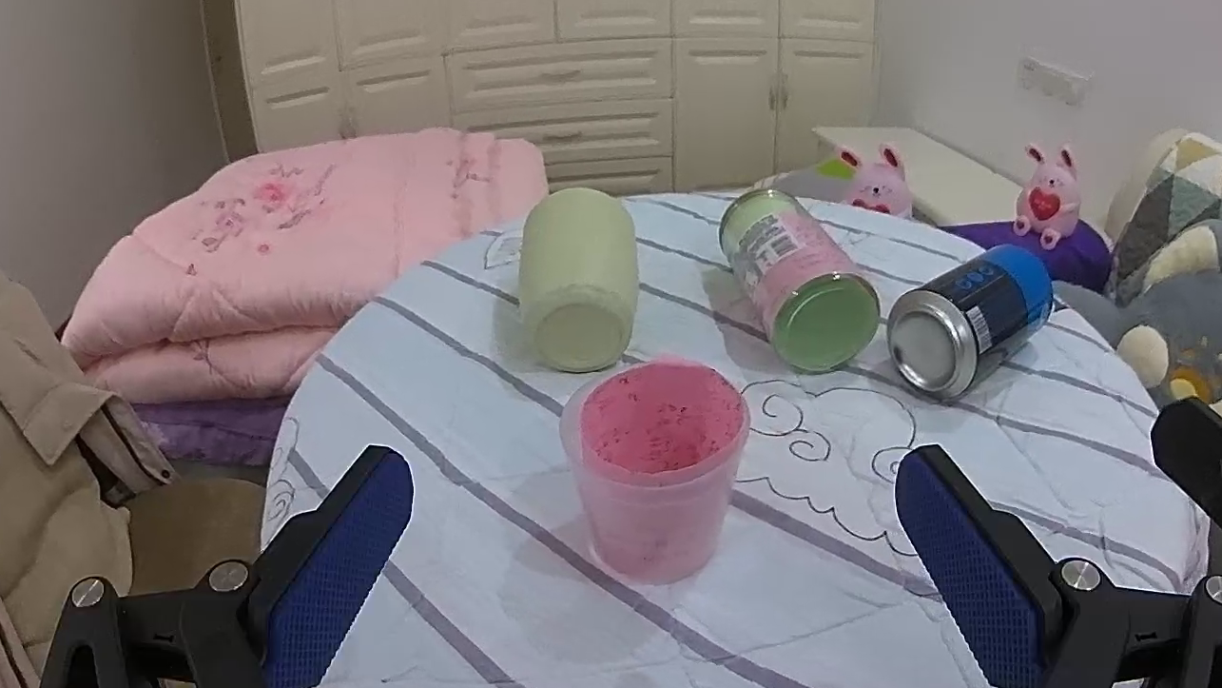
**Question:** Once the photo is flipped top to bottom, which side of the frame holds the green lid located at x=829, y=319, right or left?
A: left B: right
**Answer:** B

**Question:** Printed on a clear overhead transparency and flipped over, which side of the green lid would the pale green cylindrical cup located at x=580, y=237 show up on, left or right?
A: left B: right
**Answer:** B

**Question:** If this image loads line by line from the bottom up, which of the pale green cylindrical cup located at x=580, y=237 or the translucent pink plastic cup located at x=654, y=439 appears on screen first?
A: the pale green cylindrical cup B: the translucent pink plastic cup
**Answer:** B

